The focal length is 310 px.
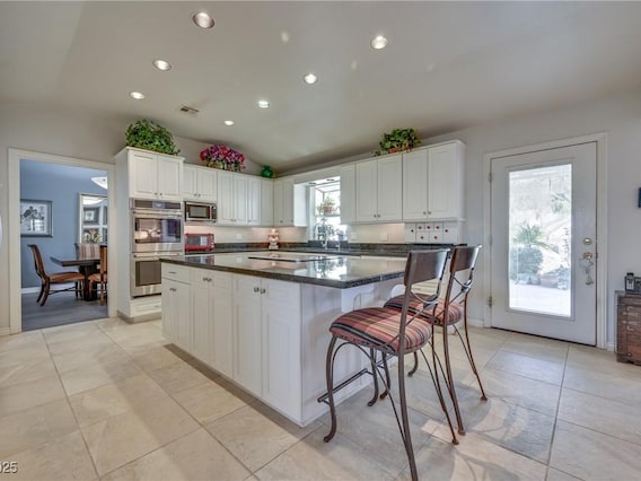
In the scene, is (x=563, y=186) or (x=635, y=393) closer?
(x=635, y=393)

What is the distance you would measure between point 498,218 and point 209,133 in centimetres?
416

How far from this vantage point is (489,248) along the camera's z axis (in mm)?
3676

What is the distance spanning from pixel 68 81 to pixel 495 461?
183 inches

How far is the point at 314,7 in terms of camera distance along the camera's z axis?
221 centimetres

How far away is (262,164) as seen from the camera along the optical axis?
5.87m

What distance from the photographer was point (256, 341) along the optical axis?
1.95 meters

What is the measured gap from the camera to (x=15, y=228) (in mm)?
3471

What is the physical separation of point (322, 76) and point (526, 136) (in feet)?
7.65

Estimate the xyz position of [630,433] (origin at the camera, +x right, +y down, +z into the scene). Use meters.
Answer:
(1.71, 1.07, 1.73)

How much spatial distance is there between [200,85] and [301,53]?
1.25 meters

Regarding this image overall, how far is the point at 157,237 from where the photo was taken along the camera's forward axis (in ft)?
13.3

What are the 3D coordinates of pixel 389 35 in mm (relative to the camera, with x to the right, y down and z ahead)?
(555, -1645, 2470)

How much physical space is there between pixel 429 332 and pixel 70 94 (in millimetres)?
4269

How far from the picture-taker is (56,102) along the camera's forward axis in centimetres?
348

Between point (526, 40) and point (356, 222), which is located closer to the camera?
point (526, 40)

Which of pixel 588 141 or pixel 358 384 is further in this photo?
pixel 588 141

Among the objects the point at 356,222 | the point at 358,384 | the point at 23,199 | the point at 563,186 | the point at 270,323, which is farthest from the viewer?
the point at 23,199

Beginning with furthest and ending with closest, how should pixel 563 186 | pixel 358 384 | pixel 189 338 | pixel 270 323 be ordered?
pixel 563 186 > pixel 189 338 > pixel 358 384 > pixel 270 323

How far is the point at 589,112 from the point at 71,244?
9.06 meters

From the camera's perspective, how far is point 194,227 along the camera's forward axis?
5.02 m

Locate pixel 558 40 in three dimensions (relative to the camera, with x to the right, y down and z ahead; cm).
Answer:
(185, -156, 243)

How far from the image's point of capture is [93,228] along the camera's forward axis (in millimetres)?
6942
